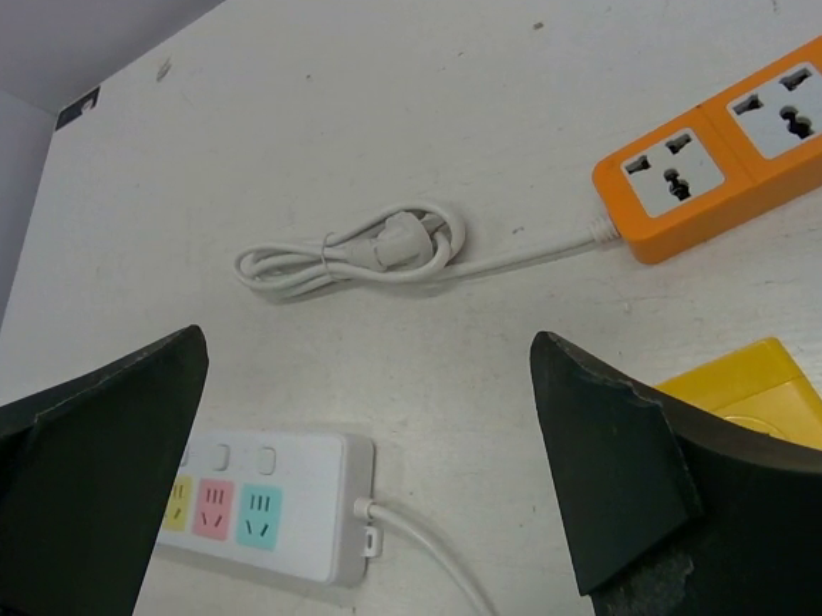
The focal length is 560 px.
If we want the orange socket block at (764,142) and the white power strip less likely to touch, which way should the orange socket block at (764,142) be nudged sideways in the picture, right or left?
right
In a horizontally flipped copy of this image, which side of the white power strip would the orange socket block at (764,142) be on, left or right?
left
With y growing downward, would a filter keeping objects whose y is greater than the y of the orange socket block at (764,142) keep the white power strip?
yes
